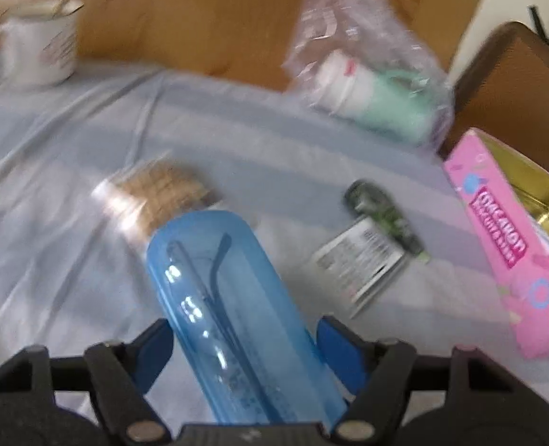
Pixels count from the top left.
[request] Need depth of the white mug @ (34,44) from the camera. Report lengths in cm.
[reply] Estimated at 26.1 centimetres.
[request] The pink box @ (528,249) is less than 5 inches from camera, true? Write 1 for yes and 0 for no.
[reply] 0
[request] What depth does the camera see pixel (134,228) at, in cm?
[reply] Approximately 20.7 centimetres.
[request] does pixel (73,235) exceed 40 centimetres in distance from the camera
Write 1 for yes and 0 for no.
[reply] 0
